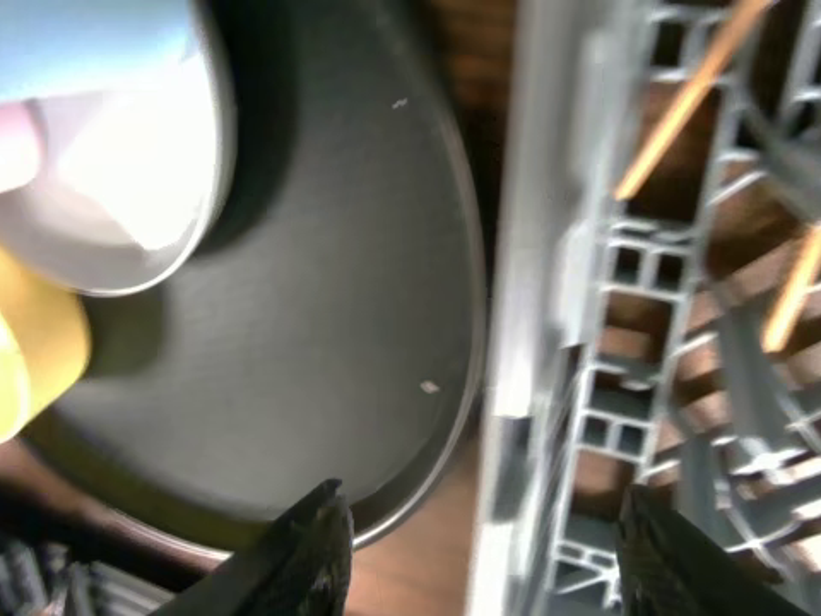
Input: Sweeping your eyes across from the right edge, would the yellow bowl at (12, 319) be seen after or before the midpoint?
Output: after
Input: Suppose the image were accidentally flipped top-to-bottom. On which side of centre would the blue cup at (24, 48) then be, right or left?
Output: left
